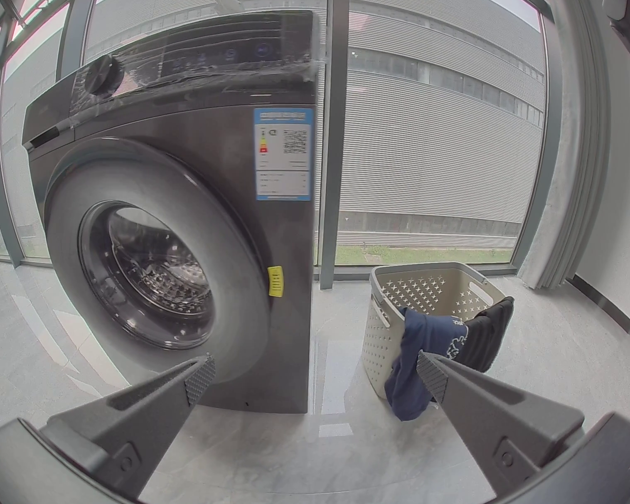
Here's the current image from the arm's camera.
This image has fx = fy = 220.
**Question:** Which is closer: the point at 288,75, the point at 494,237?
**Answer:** The point at 288,75, by the look of it.

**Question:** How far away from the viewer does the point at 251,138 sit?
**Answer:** Roughly 8.8 inches from the viewpoint.

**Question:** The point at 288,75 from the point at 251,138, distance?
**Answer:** That's roughly 3.2 inches.

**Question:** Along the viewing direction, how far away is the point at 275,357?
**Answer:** I'd say 15.6 inches.

